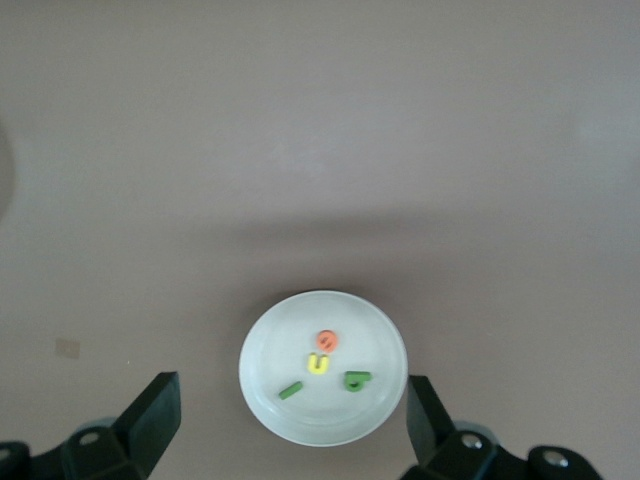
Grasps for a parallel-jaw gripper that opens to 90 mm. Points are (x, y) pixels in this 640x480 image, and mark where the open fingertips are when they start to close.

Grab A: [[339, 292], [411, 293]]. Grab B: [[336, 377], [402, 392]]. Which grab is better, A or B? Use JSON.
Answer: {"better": "B", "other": "slips"}

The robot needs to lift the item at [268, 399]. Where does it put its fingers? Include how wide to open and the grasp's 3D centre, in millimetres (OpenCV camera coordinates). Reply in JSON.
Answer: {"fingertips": [[294, 371], [306, 394]], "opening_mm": 33, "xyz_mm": [-28, 178, 484]}

